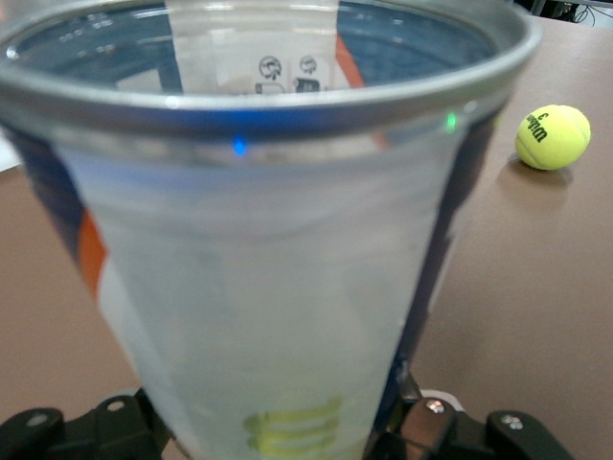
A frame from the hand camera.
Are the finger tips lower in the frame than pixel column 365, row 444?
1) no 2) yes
1)
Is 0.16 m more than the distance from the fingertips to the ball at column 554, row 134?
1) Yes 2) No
2)
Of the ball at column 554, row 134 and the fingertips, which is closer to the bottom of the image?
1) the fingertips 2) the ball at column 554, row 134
1)
